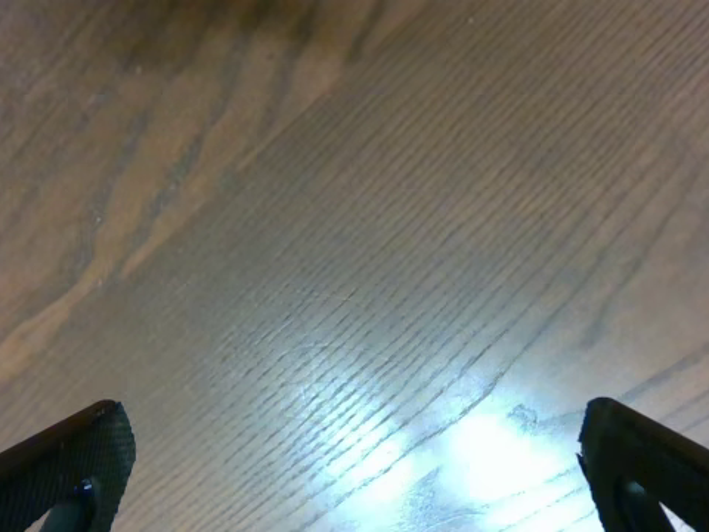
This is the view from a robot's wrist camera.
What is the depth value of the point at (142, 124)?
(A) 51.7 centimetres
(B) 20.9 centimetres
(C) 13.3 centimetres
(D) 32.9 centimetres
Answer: B
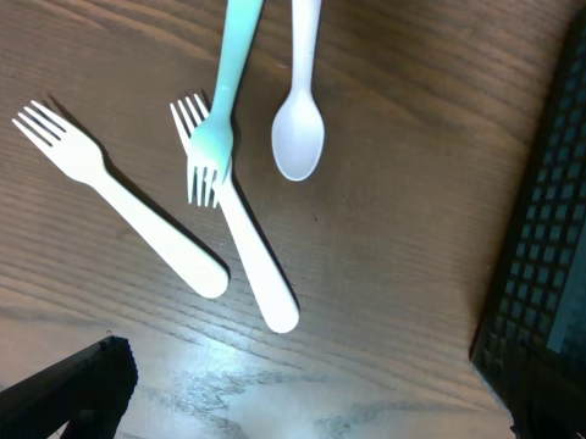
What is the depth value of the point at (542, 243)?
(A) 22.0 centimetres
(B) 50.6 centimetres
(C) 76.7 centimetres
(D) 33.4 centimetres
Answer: A
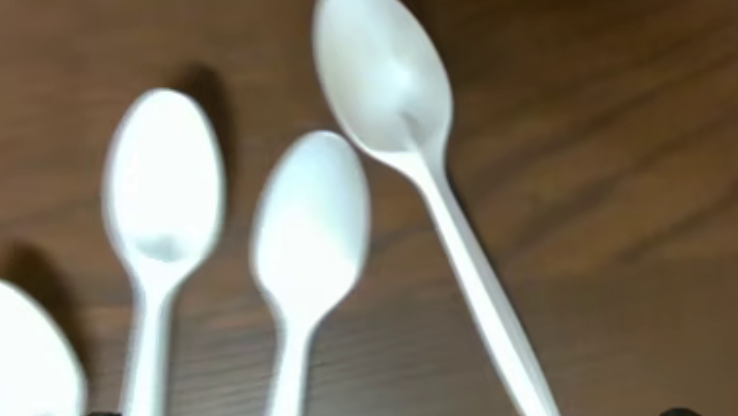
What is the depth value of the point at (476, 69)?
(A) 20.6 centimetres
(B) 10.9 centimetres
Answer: A
